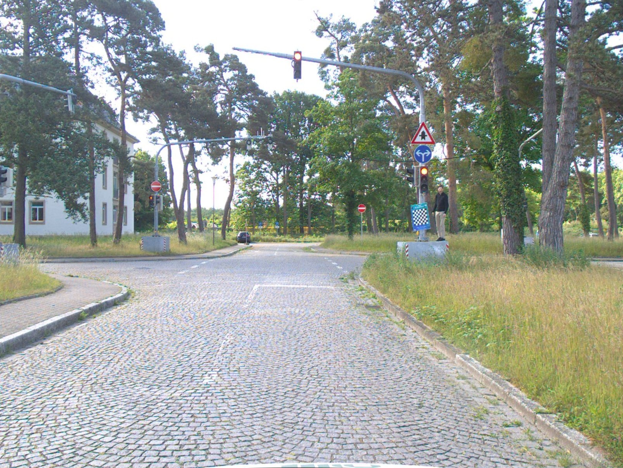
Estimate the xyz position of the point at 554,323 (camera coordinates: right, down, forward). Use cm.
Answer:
(267, 94, 699)

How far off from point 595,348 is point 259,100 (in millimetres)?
57263

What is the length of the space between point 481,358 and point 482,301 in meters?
1.25

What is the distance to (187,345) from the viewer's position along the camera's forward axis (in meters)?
8.36

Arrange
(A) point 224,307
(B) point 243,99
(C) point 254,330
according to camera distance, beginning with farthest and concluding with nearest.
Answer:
(B) point 243,99 > (A) point 224,307 > (C) point 254,330

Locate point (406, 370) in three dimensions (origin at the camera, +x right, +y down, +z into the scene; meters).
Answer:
(1.11, 1.52, 7.40)

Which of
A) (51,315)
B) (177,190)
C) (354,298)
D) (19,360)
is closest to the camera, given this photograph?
(19,360)

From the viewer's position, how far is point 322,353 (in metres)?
7.99

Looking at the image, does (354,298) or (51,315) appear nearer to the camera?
(51,315)

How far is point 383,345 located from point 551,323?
262 centimetres

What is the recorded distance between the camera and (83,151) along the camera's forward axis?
35.8 metres

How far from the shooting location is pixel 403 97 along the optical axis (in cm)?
5162

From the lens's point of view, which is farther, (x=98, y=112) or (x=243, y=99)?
(x=243, y=99)

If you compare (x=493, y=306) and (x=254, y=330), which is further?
(x=254, y=330)

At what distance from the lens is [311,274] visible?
72.6 ft

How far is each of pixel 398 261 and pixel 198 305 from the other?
6548mm

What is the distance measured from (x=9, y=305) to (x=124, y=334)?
155 inches

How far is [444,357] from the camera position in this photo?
27.4 feet

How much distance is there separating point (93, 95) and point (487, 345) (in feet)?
108

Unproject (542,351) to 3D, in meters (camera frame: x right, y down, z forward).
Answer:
(2.47, 1.20, 6.79)

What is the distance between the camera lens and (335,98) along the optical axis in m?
52.1

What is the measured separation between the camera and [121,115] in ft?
143

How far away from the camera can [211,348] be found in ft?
26.7
